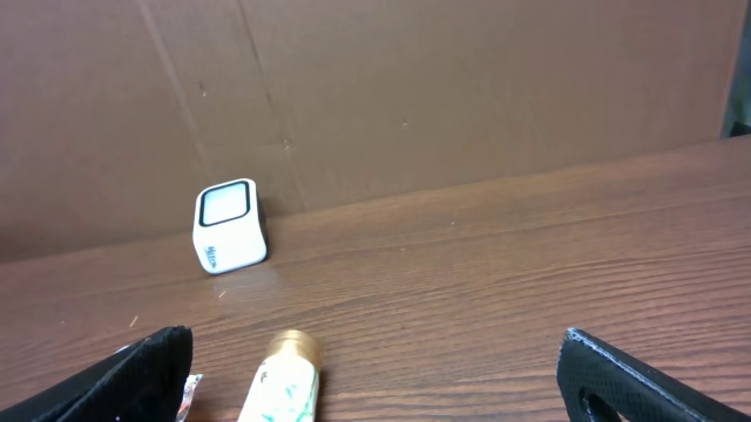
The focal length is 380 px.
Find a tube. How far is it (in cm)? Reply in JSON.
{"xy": [283, 394], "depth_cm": 26.6}
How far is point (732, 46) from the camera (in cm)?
53.9
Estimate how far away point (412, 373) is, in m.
0.314
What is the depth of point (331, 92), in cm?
58.5
